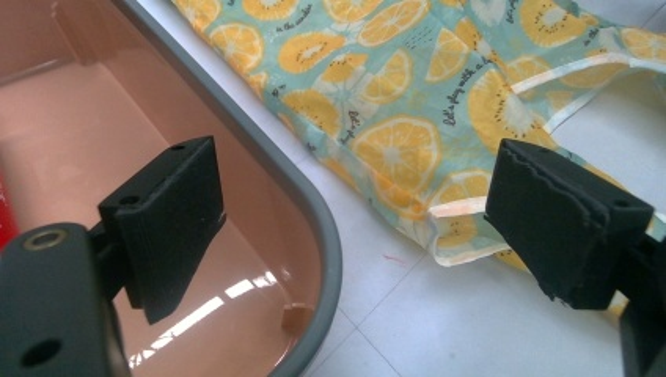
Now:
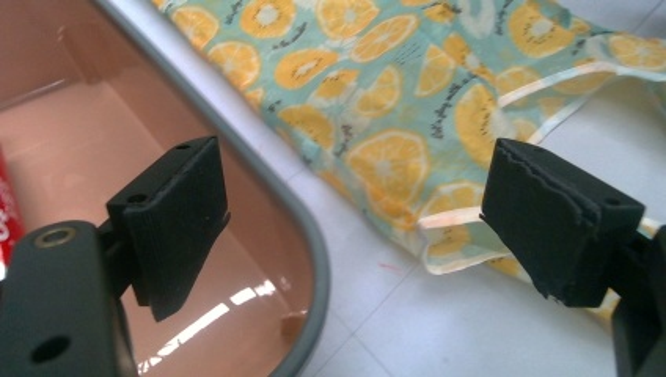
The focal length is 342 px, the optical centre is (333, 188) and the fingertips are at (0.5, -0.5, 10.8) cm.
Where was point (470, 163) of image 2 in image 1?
[483, 151]
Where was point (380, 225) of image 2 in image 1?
[387, 215]
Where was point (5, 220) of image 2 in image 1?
out of view
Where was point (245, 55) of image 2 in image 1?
[248, 38]
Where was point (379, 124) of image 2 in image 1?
[387, 111]
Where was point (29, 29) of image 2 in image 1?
[18, 2]
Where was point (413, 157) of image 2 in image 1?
[424, 145]
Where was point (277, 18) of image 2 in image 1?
[281, 0]
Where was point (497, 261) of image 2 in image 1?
[505, 254]
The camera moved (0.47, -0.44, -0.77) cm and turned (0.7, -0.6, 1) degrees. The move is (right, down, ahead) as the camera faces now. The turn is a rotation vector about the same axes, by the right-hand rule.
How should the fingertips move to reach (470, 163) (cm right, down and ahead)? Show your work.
Same point in image 1: (483, 151)
Lens distortion: small, but there's too little parallax to triangulate reliably
Depth by eye ≈ 16.8 cm
Right of the camera = (x − centre x) × depth / focal length = (470 − 333) × 16.8 / 342 = 6.7 cm
Down from the camera = (y − centre y) × depth / focal length = (163 − 188) × 16.8 / 342 = -1.2 cm
From the fingertips = (right, down, depth) − fingertips = (6.7, -1.2, 16.8) − (0.5, -0.5, 10.8) = (6.2, -0.7, 6.0) cm
Between the fingers? no
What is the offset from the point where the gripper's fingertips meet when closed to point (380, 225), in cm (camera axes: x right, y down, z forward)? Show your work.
Same point in image 1: (387, 215)
Lens distortion: small
With the camera's turn undone = (387, 215) rotated by (-0.7, 0.6, -1) degrees = (391, 218)
Shift in x = 391 − 380 = 11 px
Pixels from centre = 391 − 333 = 58 px
Depth = (focal length × move right − pixels from centre × move ahead) / shift = (342 × 0.47 − 58 × (-0.77)) / 11 = (160.74 − (-44.66)) / 11 = 205.4 / 11 = 18.7 cm
Right of the camera = (x − centre x) × depth / focal length = (380 − 333) × 18.7 / 342 = 2.6 cm
Down from the camera = (y − centre y) × depth / focal length = (225 − 188) × 18.7 / 342 = 2.0 cm
From the fingertips = (right, down, depth) − fingertips = (2.6, 2.0, 18.7) − (0.5, -0.5, 10.8) = (2.1, 2.5, 7.9) cm
Between the fingers? no
